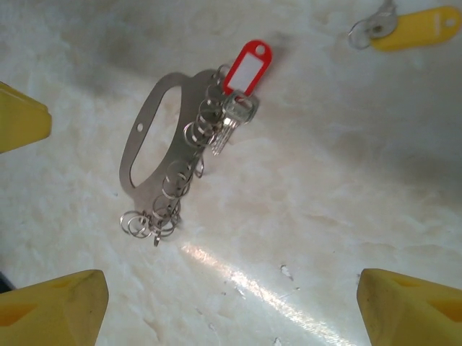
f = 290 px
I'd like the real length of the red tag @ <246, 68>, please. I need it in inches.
1.5in
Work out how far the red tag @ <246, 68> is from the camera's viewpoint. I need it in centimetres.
20.6cm
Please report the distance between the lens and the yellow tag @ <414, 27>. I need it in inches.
6.9in
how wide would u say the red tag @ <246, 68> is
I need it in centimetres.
2.2cm
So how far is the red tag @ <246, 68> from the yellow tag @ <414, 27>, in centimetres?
10.9cm
